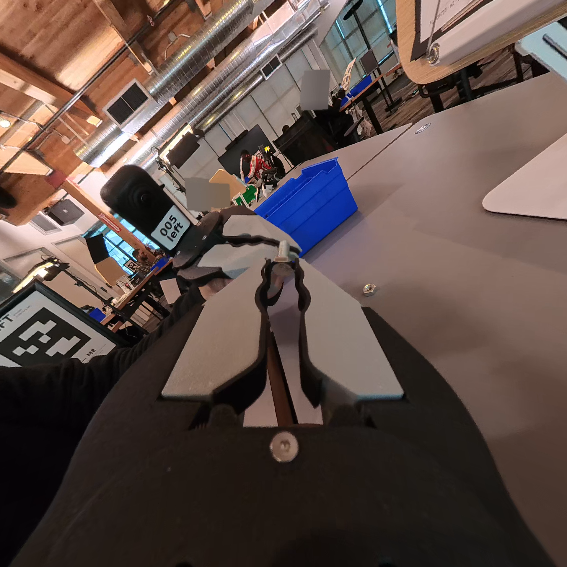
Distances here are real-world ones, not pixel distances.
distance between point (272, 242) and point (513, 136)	37.1 centimetres.
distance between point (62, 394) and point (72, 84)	489.8 centimetres.
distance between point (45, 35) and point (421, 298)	459.4 centimetres.
